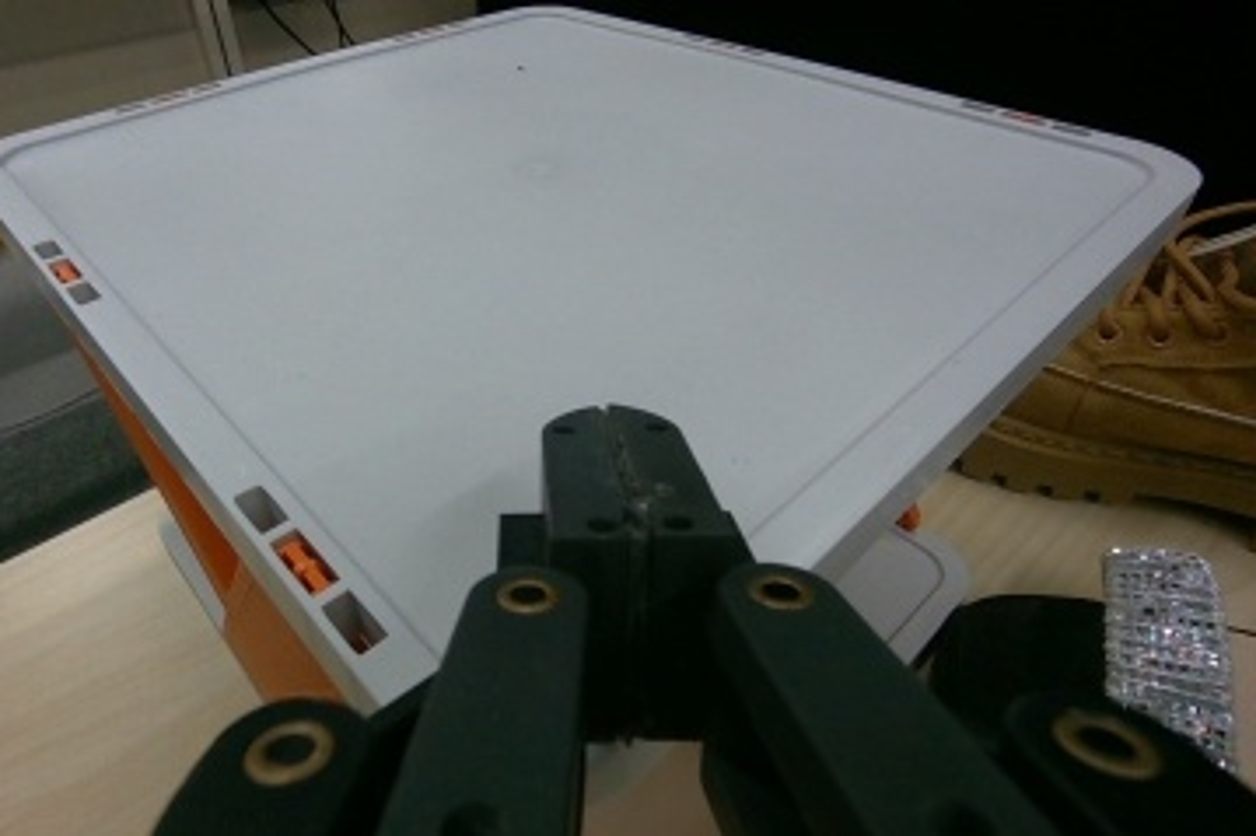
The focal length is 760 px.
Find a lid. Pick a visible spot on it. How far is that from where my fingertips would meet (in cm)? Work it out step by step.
Where the fingertips would meet: at (610, 470), depth ≈ 11.4 cm
Lid: at (558, 225), depth ≈ 18.5 cm
Ahead = object depth - fingertip depth = 18.5 - 11.4 = 7.1 cm
Right of the fingertips ≈ -0.7 cm
Down from the fingertips ≈ -5.5 cm
Distance = √(ahead² + right² + down²) = √(7.1² + (-0.7)² + (-5.5)²) = 9.0 cm
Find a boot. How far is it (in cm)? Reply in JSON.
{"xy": [1170, 376], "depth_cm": 29.2}
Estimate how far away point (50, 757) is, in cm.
26.1
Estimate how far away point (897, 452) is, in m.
0.102
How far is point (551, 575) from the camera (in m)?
0.072
